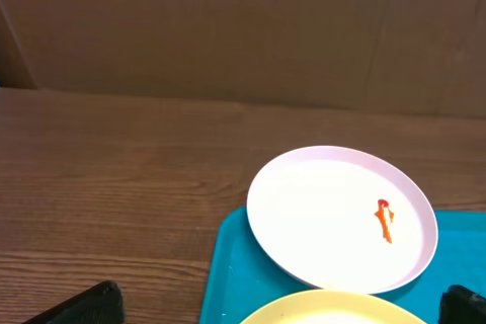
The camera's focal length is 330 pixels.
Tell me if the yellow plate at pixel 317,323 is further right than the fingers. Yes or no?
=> yes
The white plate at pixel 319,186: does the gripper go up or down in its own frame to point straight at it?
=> down
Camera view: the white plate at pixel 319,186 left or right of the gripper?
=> right
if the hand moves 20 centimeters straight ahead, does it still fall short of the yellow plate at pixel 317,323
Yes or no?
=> no
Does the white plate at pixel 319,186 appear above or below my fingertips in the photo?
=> above
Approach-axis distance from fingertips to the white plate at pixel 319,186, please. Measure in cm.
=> 25.4
